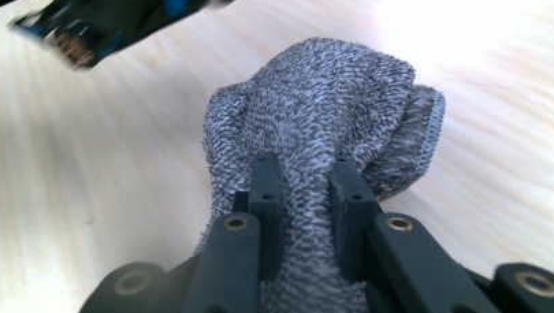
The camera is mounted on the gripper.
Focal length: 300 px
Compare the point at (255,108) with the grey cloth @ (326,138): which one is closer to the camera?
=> grey cloth @ (326,138)
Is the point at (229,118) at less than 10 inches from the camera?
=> Yes
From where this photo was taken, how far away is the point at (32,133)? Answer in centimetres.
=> 23.6
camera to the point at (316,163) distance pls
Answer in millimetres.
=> 90
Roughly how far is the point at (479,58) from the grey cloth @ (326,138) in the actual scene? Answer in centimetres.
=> 18.8
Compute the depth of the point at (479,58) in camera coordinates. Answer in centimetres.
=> 21.3
